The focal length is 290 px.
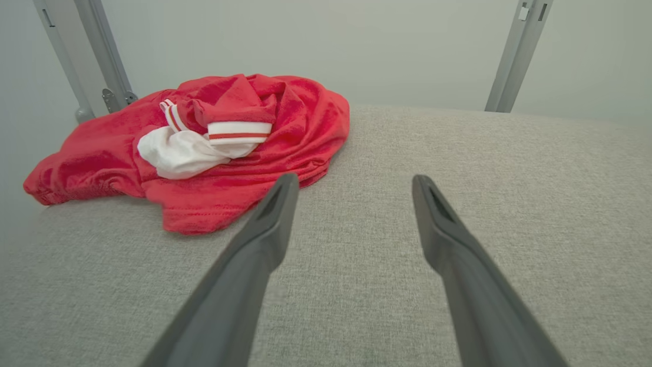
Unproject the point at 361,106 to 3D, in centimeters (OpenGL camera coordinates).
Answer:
(5.4, 11.9, -43.6)

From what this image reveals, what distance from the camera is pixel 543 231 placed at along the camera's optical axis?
22.4cm

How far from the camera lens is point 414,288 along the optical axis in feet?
0.636

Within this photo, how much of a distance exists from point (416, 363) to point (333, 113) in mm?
221

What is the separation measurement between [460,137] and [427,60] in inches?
15.91

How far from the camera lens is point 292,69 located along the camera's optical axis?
71.5 cm

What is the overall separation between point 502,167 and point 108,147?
0.386 metres

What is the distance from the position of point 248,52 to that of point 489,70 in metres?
0.594

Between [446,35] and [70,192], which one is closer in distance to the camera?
[70,192]

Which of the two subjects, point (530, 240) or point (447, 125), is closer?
point (530, 240)

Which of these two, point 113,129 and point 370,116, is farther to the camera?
point 370,116

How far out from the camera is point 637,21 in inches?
21.43

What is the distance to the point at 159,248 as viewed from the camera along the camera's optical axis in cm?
22.6

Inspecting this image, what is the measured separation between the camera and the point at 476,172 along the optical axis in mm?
285

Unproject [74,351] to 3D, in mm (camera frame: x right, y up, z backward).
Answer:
(-148, -99, -173)

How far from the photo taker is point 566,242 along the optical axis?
21.5 centimetres

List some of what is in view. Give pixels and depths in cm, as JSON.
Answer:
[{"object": "garment", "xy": [296, 125], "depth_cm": 27.0}]

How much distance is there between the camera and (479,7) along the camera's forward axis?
581 mm
